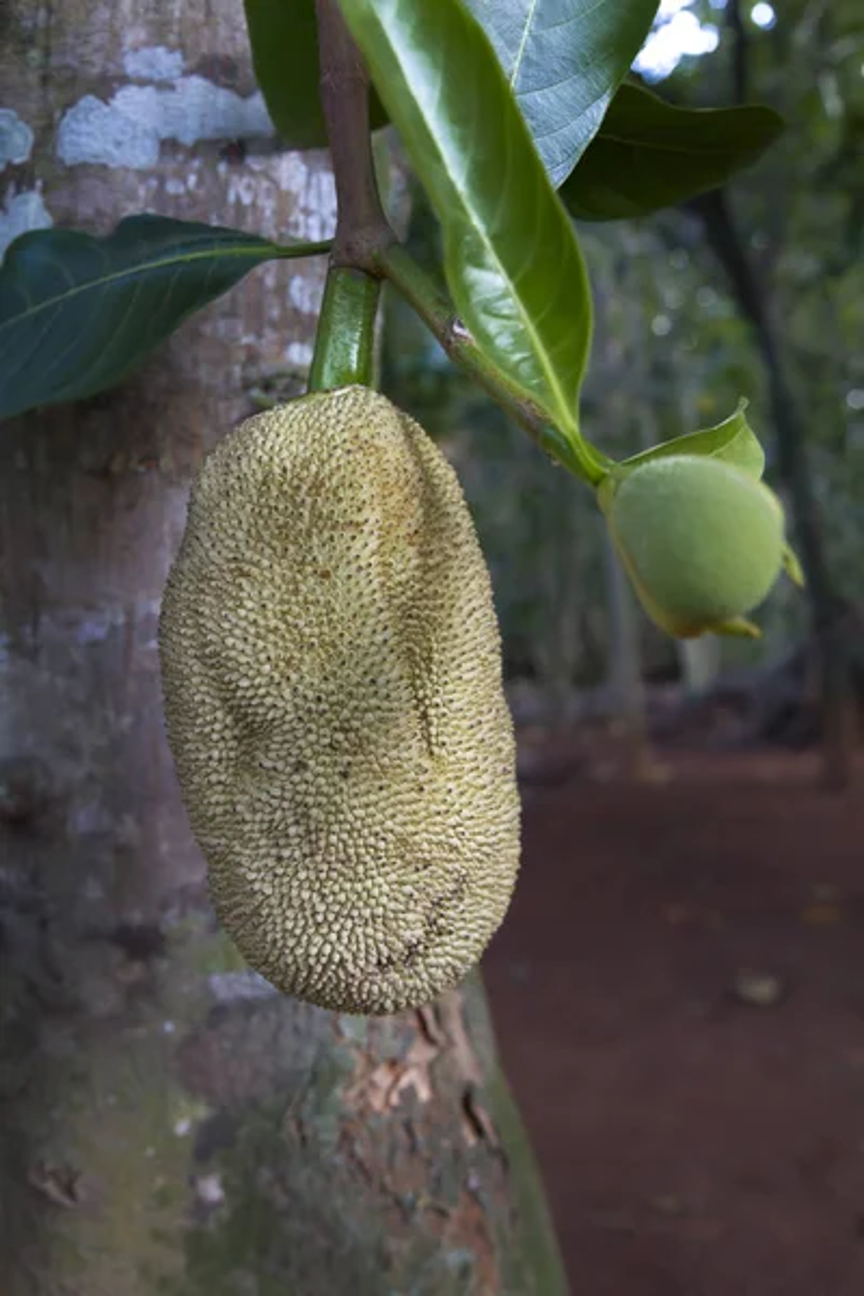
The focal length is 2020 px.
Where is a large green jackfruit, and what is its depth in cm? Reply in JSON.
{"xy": [342, 707], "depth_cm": 59.7}
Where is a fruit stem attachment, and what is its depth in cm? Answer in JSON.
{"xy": [482, 366], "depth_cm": 54.8}
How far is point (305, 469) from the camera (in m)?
0.601
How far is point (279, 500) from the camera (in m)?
0.602
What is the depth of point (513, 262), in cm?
51.6
